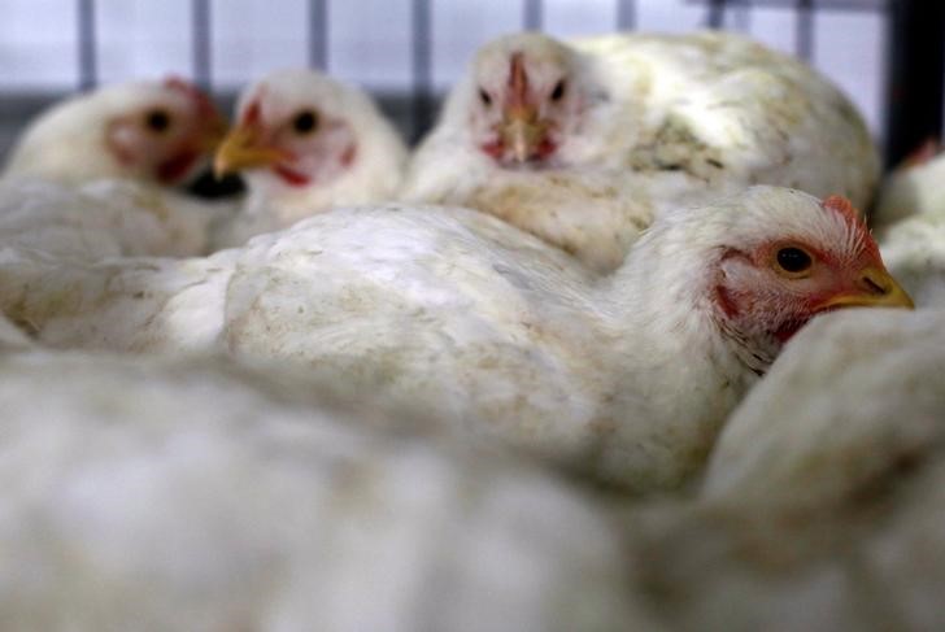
Give the depth of the chicken near x=632, y=134 relative to the camera. ~951 millimetres
